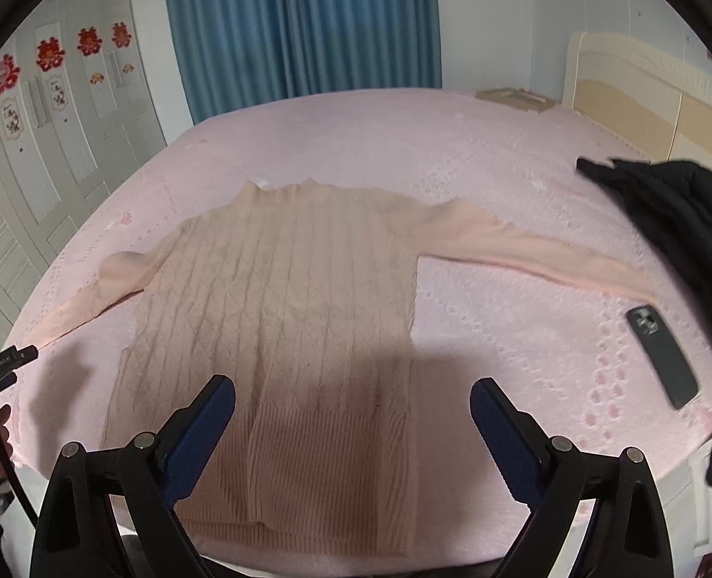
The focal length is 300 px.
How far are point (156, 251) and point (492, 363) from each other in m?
0.474

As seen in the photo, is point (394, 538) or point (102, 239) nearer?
point (394, 538)

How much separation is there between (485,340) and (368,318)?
0.368 ft

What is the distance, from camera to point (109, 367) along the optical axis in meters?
0.261

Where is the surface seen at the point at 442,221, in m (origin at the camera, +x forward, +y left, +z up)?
(0.371, -0.112, 0.088)

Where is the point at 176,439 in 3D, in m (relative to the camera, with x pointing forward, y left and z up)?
(0.064, 0.049, -0.041)

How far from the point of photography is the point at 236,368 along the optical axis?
24.7 centimetres

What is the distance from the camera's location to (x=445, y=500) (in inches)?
6.48

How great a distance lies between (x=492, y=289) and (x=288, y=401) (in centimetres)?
23.5

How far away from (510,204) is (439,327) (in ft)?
0.929

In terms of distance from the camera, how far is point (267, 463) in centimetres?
18.7

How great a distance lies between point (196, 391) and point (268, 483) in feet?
0.363

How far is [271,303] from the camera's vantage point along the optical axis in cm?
30.2

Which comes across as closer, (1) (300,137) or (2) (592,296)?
(2) (592,296)

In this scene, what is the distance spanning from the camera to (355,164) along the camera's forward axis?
0.556m

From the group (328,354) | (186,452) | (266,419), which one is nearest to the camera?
(186,452)

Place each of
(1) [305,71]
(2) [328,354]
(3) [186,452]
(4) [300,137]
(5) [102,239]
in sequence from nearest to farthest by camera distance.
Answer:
1. (3) [186,452]
2. (2) [328,354]
3. (5) [102,239]
4. (4) [300,137]
5. (1) [305,71]

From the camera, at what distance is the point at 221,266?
35.3 cm

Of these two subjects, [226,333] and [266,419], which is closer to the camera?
[266,419]

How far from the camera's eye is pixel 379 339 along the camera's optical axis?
0.262 metres

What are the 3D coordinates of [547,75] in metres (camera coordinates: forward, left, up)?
(1.308, -1.294, 1.448)

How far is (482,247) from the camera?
343 millimetres

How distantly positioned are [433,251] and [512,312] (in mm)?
118
